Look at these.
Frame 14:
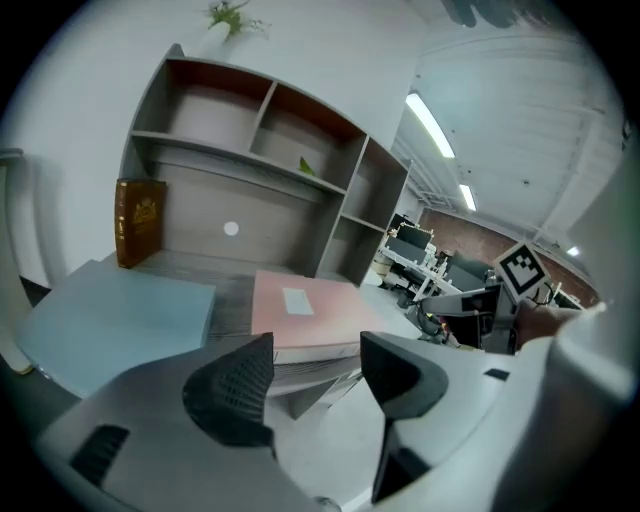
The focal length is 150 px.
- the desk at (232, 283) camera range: 385mm.
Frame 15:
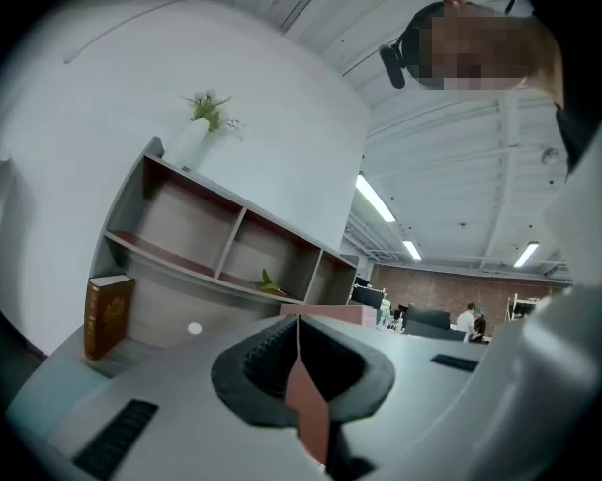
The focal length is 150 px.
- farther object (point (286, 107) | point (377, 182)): Point (377, 182).
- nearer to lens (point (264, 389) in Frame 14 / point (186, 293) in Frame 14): Point (264, 389) in Frame 14.
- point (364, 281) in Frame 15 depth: 4465mm.
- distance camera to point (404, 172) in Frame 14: 522mm.
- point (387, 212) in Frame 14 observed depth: 585mm.
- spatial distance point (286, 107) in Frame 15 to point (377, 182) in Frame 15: 2072mm.
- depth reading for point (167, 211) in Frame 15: 360mm.
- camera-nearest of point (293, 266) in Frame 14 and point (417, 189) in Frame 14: Point (293, 266) in Frame 14.
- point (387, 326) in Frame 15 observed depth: 1895mm.
